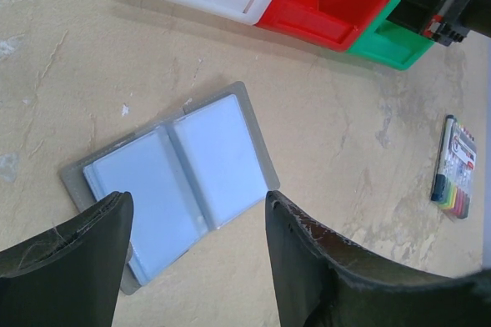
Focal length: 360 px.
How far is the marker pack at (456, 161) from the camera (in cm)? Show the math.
Real size ≈ 14.4 cm
Edges: (448, 214), (462, 126)
Size in the image = √((462 - 448)² + (214 - 126)²) = 89 px
Depth = focal length · real size / size in the image = 360 · 14.4 / 89 = 58.2 cm
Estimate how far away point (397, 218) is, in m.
0.473
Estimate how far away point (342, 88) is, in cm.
40.7
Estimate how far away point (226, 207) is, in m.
0.292
